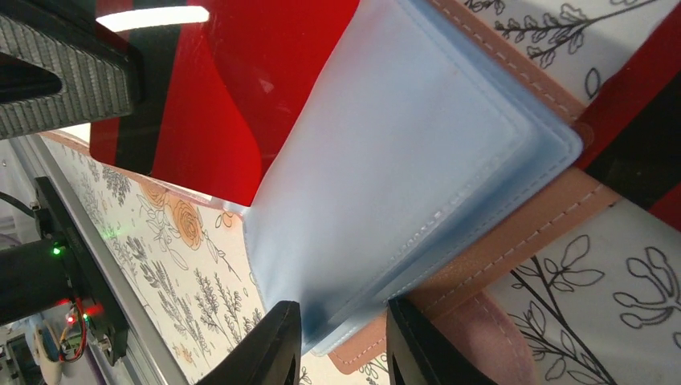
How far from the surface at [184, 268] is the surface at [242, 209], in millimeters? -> Around 94 mm, point to point.
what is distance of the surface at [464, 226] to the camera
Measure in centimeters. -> Depth: 7.1 cm.
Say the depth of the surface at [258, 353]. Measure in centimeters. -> The depth is 6.4 cm.
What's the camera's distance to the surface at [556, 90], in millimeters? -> Close to 63 mm.
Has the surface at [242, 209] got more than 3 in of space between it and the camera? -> yes
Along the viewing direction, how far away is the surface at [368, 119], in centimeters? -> The camera is 7.9 cm from the surface at [368, 119].
